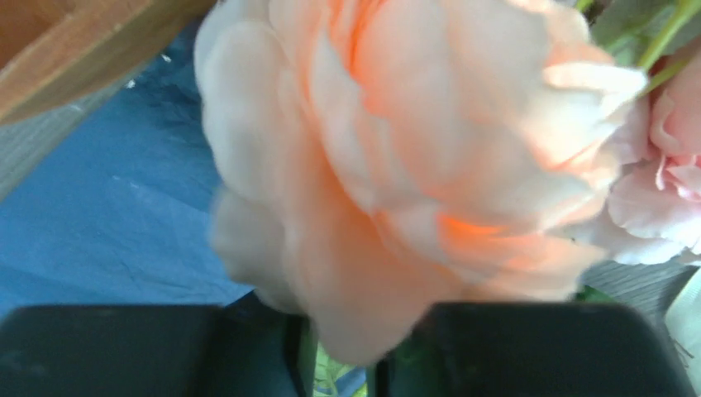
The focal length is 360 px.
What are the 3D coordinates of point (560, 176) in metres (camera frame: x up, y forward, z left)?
(0.005, 0.066, -0.040)

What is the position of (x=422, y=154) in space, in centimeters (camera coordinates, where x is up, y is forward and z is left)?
(0.9, 6.5, -1.4)

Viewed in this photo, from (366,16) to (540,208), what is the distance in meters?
0.048

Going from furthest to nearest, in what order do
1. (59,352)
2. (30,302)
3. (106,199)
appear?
(30,302)
(106,199)
(59,352)

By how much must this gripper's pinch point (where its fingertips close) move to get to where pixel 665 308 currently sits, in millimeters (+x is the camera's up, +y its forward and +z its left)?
(-30, 11, -147)

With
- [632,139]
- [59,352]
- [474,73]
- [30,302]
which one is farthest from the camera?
[30,302]

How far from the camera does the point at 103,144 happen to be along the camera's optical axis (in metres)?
0.128

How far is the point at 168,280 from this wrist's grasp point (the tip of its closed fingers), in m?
0.078

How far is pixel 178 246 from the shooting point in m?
0.148

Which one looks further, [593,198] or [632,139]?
[632,139]

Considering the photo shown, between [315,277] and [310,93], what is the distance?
0.115 feet

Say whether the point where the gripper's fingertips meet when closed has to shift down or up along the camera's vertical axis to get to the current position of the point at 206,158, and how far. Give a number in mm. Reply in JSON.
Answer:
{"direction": "up", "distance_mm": 34}

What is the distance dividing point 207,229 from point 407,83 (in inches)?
4.23

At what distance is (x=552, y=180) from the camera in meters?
0.065

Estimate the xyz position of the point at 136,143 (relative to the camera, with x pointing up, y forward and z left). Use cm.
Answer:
(2.1, 12.6, 7.5)

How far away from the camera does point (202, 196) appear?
0.136 m

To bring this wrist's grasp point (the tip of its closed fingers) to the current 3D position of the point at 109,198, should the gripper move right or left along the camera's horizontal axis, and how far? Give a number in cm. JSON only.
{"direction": "left", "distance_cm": 8.9}

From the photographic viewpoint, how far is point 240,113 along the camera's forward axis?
0.226ft

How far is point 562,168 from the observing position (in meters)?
0.066

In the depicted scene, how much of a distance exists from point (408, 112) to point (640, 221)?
0.086 m

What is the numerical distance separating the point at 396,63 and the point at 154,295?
15.3 centimetres

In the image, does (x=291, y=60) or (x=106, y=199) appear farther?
(x=106, y=199)

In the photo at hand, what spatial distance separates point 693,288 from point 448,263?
15.6cm

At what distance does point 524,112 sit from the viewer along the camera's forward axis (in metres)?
0.065

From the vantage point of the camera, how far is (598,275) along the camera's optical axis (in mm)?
153

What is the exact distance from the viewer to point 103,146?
0.420ft
